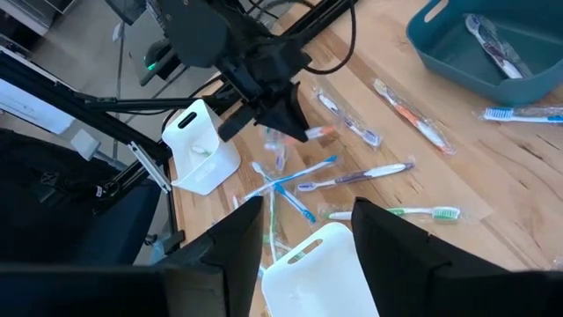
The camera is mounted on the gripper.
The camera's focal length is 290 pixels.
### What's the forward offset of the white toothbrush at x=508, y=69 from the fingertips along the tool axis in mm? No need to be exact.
317mm

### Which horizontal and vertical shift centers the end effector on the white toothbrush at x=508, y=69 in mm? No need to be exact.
305mm to the right, then 36mm up

